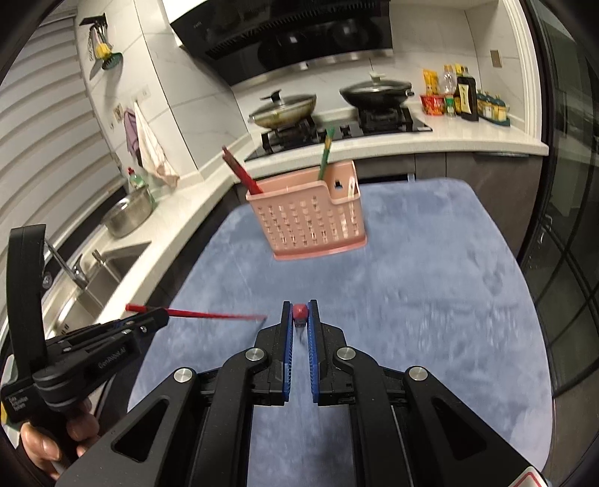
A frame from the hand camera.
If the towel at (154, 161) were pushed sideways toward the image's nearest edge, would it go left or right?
left
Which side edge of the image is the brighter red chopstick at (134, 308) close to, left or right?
left
